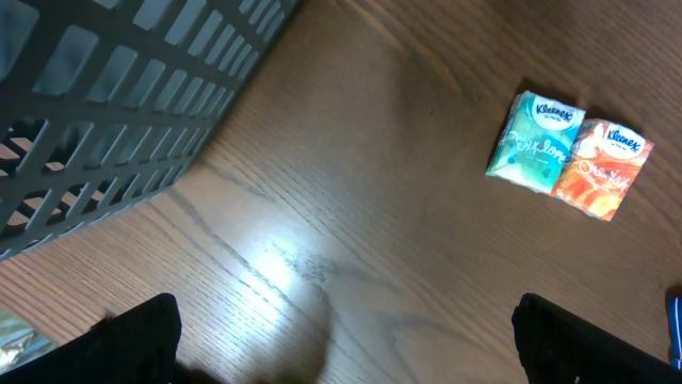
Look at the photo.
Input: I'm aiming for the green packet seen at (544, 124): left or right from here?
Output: right
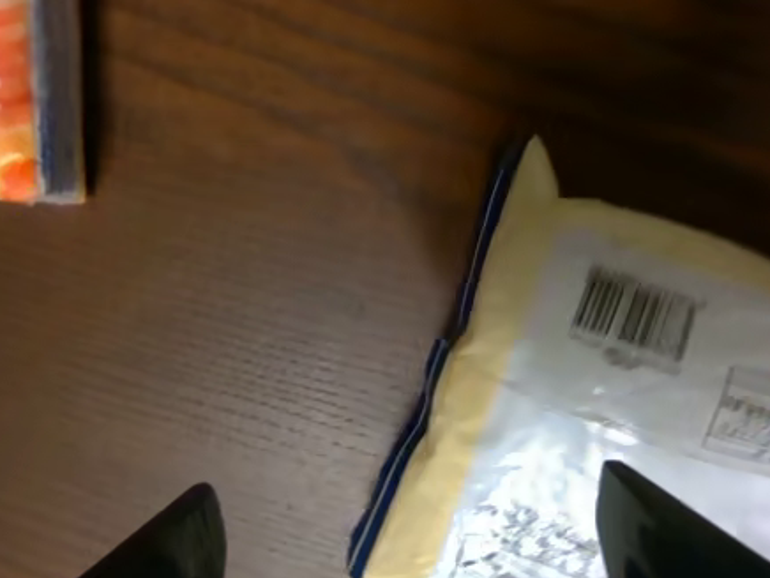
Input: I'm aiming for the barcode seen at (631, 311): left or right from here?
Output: right
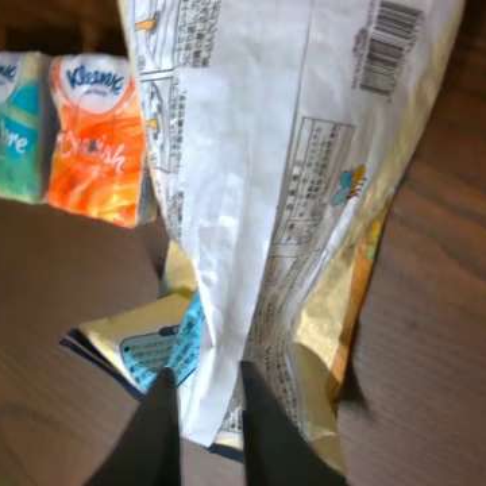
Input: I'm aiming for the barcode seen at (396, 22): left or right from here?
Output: right
